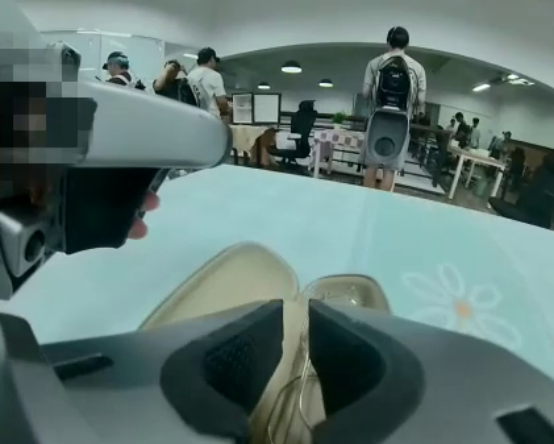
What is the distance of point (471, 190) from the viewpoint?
2654mm

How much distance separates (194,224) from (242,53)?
4188 millimetres

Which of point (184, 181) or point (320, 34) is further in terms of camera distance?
point (320, 34)

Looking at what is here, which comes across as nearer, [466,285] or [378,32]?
[466,285]

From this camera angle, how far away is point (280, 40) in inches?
101.18

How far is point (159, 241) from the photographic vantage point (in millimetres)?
281

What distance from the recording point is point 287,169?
121.86 inches

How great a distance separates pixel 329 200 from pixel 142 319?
36.9 centimetres

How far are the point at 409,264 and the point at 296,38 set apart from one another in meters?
3.73

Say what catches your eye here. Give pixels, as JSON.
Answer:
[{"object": "wire-framed glasses", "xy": [291, 423]}]

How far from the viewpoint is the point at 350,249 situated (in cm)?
26.7

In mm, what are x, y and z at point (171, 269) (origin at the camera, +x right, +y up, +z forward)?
(-130, -59, 232)

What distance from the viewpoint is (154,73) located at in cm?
261.3

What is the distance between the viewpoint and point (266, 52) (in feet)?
9.39

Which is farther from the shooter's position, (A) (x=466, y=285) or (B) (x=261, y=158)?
(B) (x=261, y=158)

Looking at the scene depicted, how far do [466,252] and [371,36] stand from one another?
10.982ft

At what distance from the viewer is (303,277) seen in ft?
0.74

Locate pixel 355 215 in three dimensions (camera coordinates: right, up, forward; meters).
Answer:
(0.146, 0.011, 0.351)
